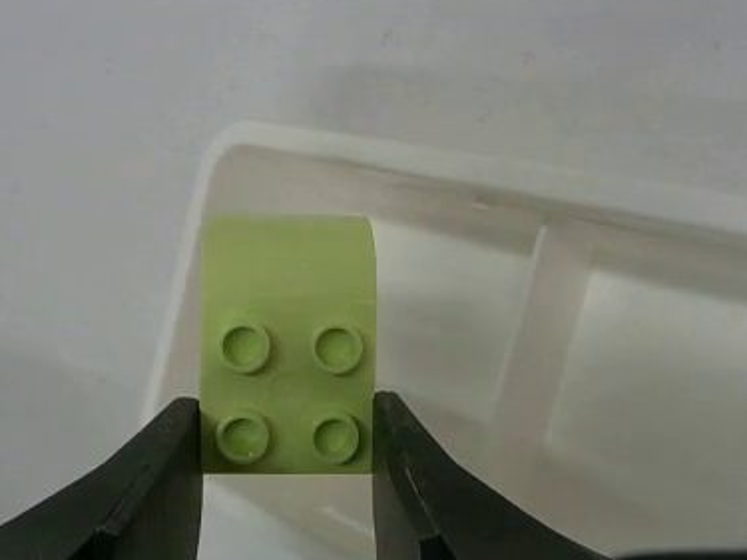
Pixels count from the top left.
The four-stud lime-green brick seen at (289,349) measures 3.0 centimetres across.
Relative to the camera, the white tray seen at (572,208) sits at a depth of 15.4 centimetres.
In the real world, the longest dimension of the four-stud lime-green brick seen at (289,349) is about 4.6 centimetres.
